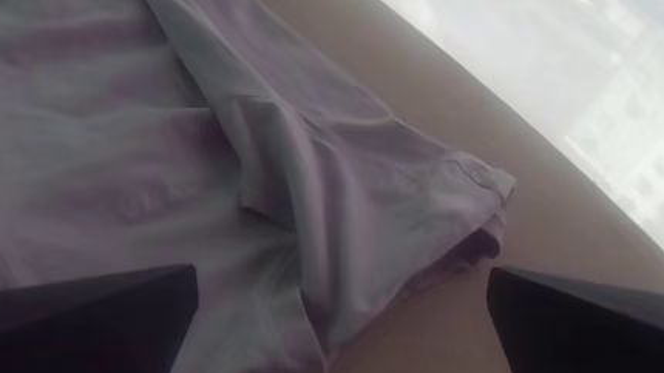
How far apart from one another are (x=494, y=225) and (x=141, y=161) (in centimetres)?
25.3

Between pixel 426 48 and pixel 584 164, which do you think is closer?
pixel 426 48

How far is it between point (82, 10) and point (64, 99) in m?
0.118

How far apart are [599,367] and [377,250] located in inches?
10.06

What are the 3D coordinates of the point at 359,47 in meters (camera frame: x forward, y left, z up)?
(0.524, -0.027, 0.141)

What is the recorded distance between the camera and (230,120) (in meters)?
0.362

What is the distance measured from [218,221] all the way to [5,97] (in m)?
0.189

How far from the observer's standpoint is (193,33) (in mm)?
404

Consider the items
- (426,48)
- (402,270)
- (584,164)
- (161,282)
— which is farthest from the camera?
(584,164)

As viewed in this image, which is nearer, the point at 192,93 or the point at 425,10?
the point at 192,93

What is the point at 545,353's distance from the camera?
0.086 meters

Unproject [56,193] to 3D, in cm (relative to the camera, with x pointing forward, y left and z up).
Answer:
(29.6, 17.0, -0.7)

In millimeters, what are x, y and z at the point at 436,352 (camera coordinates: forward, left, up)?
(326, -66, -108)

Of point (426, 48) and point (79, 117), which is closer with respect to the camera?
point (79, 117)

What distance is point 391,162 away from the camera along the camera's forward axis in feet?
1.309

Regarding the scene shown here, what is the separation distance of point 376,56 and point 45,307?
49.0cm

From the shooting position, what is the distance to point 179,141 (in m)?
0.350

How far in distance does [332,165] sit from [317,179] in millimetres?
28

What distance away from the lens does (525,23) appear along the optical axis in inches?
28.10

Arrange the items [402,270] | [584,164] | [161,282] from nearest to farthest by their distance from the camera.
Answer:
[161,282] < [402,270] < [584,164]

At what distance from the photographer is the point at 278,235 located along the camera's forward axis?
33.7 cm

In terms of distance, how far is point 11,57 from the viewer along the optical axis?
1.179 ft

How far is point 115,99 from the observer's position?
1.195 feet
